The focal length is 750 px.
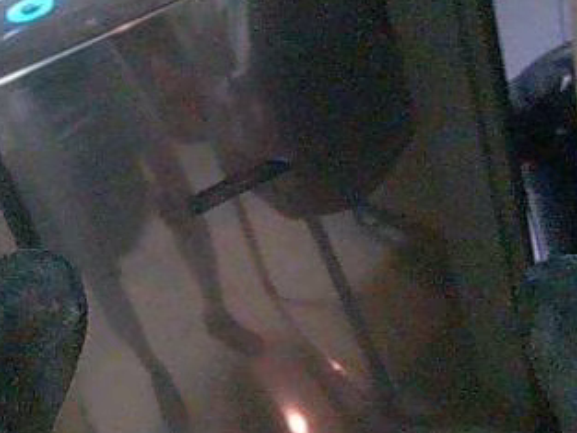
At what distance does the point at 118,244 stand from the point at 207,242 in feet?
0.234

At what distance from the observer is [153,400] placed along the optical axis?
0.604 metres

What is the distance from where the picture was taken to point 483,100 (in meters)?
0.711

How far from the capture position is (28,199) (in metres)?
0.494

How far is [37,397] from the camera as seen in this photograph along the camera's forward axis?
0.277 feet

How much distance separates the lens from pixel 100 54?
48.6 centimetres

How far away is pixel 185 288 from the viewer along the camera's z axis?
579mm

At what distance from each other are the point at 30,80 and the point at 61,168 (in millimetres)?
63

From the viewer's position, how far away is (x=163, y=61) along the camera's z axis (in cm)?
51.0

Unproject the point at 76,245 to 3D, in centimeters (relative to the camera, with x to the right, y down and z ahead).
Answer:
(-15.0, 2.2, 52.1)

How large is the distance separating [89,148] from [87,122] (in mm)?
18

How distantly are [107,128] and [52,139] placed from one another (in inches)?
1.50

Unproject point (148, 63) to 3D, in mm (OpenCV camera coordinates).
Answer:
(-95, -104, 505)

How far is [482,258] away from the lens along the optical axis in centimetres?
76.2

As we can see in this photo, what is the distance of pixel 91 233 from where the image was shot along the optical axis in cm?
52.3

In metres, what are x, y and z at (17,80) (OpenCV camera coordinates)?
(-0.172, -0.087, 0.466)
